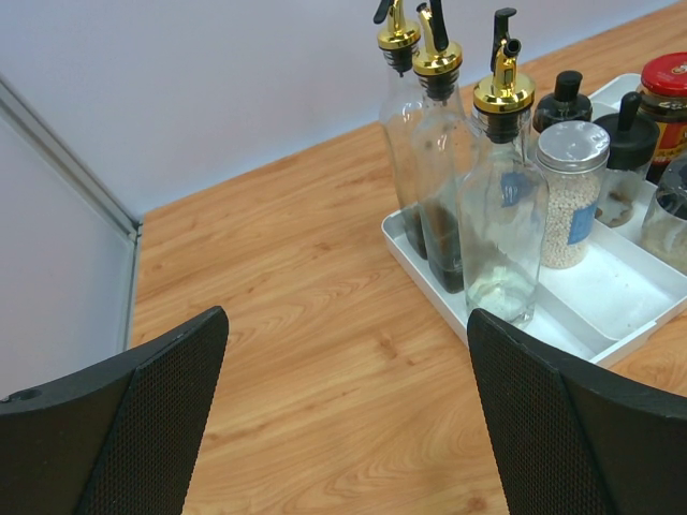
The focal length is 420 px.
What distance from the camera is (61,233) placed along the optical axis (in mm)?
594

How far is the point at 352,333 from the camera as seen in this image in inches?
18.86

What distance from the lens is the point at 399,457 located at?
1.259 feet

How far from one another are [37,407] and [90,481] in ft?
0.058

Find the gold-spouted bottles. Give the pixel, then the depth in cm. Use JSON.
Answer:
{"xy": [499, 205], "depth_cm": 29.0}

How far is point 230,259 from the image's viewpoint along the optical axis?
2.005 feet

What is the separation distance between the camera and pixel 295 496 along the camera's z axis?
0.386 metres

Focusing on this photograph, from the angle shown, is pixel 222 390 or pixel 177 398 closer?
pixel 177 398

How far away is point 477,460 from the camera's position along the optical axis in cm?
36.5

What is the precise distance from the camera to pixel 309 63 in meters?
0.659

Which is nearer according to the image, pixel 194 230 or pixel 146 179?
pixel 194 230

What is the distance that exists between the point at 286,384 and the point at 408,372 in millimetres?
135

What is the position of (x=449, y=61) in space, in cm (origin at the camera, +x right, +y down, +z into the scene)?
(6.8, -13.7, 28.7)

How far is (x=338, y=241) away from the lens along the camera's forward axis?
0.574 meters

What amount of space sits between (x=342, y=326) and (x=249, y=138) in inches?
15.85

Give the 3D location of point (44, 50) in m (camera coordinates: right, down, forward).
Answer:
(-0.413, -0.283, 0.558)

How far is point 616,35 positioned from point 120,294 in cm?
93.2

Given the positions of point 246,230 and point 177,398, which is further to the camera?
point 246,230
